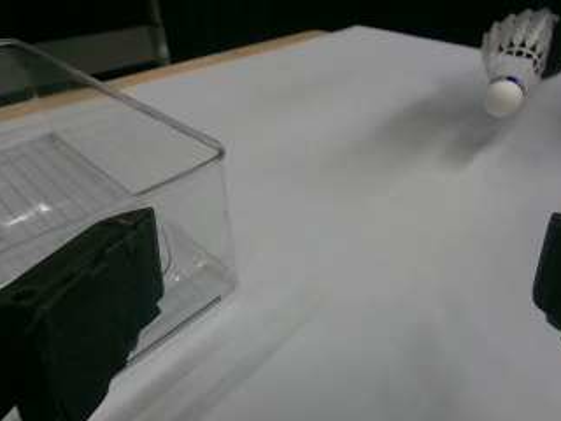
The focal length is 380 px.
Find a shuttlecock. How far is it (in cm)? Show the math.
Pixel: (518, 39)
Opposite edges: (483, 56), (543, 67)
Span in pixels = √((543 − 483)² + (67 − 56)²) = 61 px
Actual span ≈ 4.4 cm
Depth = focal length × actual span / span in pixels = 380 × 4.4 / 61 = 27.4 cm
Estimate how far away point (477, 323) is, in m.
0.185
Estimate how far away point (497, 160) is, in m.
0.315
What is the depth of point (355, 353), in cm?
17.1
